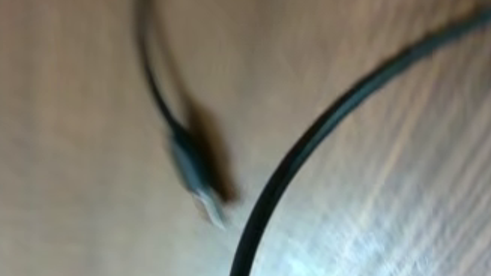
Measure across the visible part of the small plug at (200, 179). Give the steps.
Actual size ≈ 3.3 cm
Opposite edges: (173, 133), (223, 219)
Size in pixels = √((223 − 173)² + (219 − 133)²) = 99 px
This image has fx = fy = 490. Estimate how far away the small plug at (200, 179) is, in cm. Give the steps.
Distance = focal length × actual size / size in pixels = 490 × 3.3 / 99 = 16.3 cm
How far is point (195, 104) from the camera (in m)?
0.152
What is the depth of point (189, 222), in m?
0.176
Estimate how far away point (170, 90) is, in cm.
15.6
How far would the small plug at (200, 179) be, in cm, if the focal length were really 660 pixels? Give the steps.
Distance = focal length × actual size / size in pixels = 660 × 3.3 / 99 = 22.0 cm
